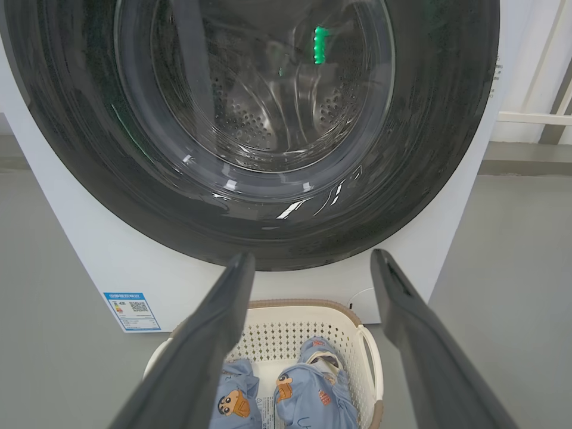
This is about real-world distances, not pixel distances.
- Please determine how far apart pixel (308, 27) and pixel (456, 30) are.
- about 15.2 cm
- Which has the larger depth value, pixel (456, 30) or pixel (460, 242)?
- pixel (460, 242)
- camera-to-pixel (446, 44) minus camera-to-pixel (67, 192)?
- about -14.1 cm
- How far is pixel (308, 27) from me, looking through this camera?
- about 31.7 cm
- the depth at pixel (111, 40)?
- about 30.6 cm
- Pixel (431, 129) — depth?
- about 30.1 cm
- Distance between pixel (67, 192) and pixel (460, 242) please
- about 85.6 cm
